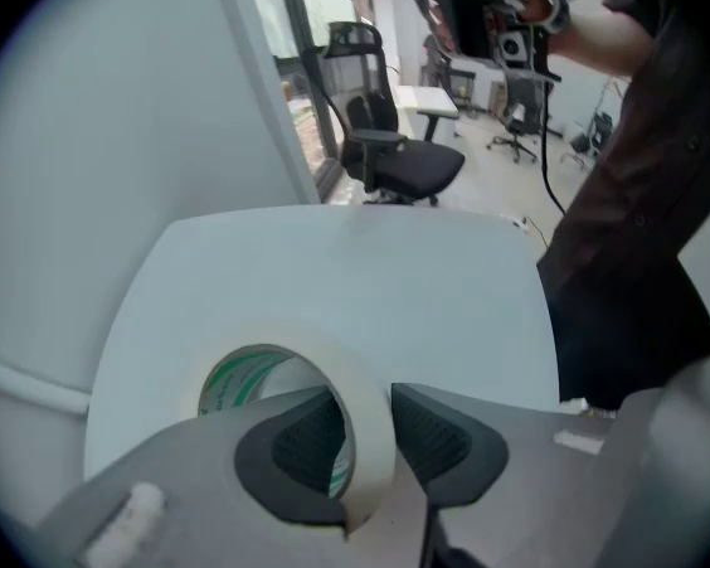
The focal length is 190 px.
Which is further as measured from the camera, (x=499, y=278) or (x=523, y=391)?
(x=499, y=278)

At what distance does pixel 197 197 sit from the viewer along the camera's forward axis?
14.40 inches

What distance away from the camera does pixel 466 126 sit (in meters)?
2.066

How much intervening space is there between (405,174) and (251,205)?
0.639 meters

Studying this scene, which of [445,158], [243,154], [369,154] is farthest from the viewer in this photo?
[445,158]

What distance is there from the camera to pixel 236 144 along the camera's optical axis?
0.424 metres

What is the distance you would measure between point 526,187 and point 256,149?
6.707 feet

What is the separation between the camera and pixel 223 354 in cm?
8.5

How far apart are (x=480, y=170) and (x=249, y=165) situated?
6.231ft

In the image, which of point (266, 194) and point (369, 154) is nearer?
point (266, 194)

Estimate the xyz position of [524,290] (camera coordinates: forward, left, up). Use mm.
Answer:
(139, -155, -4)

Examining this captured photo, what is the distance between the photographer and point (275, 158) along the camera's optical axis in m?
0.590

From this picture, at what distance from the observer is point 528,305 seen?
132 mm

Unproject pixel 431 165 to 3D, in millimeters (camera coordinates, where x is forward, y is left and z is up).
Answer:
(781, -352, 561)

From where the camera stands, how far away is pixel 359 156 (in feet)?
3.132

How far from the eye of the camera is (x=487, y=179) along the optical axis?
135.9cm

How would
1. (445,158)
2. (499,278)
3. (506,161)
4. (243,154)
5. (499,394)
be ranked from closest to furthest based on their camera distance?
(499,394) < (499,278) < (243,154) < (445,158) < (506,161)

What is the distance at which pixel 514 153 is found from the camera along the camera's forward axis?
1567 millimetres

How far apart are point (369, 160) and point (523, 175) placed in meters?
1.756

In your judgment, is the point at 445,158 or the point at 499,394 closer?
the point at 499,394

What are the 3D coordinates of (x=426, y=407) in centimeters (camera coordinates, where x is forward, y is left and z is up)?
(7.0, -3.0, -5.3)

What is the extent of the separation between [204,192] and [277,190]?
0.983 feet

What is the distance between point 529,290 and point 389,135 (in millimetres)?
815
